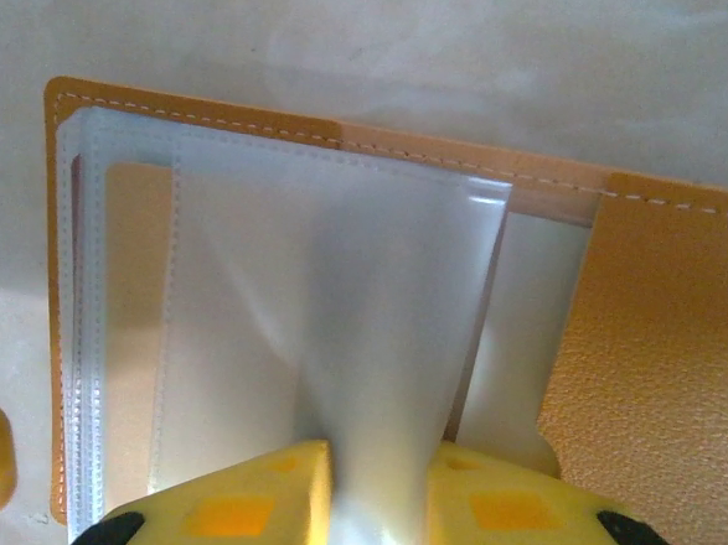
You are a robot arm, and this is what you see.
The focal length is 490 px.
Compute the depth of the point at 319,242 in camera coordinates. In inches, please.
3.2 in
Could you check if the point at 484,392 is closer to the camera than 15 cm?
Yes
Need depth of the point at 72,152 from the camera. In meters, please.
0.087 m
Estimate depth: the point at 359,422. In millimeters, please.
85 mm
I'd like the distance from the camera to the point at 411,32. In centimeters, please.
7.9 cm
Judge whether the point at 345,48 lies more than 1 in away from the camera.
Yes
